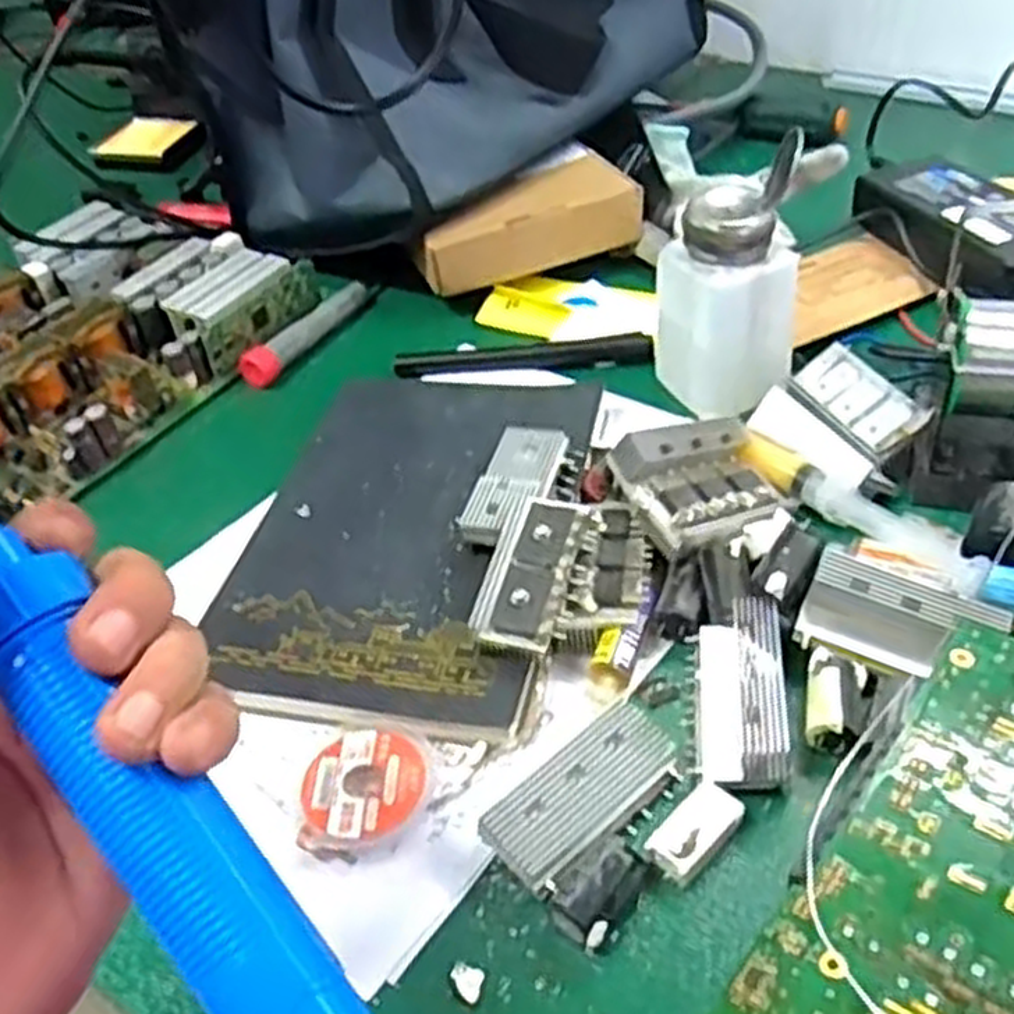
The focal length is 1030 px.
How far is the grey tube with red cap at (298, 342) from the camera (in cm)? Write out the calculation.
Edge pixels: (244, 380), (361, 282)
Actual span ≈ 8.8 cm
Apparent span = √((361 − 244)² + (380 − 282)²) = 153 px
Distance from the camera = focal length × actual span ÷ apparent span = 1030 × 8.8 ÷ 153 = 59.2 cm
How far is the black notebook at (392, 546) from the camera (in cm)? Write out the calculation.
Edge pixels: (214, 676), (600, 388)
Actual span ≈ 21.5 cm
Apparent span = √((600 − 214)² + (676 − 388)²) = 482 px
Distance from the camera = focal length × actual span ÷ apparent span = 1030 × 21.5 ÷ 482 = 45.9 cm
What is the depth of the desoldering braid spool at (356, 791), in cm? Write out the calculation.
Edge pixels: (299, 790), (431, 790)
Actual span ≈ 4.7 cm
Apparent span = 431 − 299 = 132 px
Distance from the camera = focal length × actual span ÷ apparent span = 1030 × 4.7 ÷ 132 = 36.7 cm
